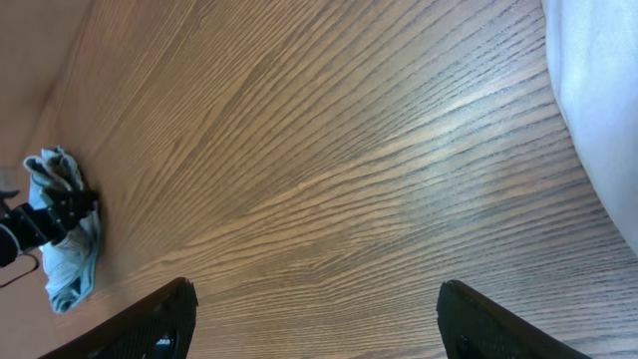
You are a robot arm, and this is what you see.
Q1. To center the white cloth near (598,90) on the gripper's axis, what sideways and vertical motion is required? A rough figure will do. Don't use digits.
A1. Right by one hundred thirty-six millimetres, up by forty-five millimetres.

